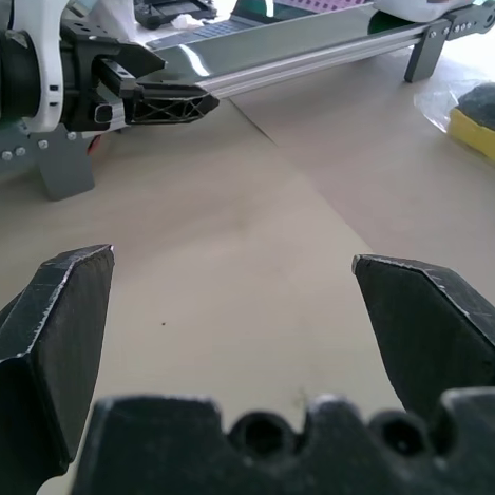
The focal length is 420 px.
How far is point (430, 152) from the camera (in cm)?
39.4
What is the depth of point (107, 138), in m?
0.404
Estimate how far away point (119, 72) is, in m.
0.252
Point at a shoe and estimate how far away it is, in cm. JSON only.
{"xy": [415, 4], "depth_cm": 45.6}
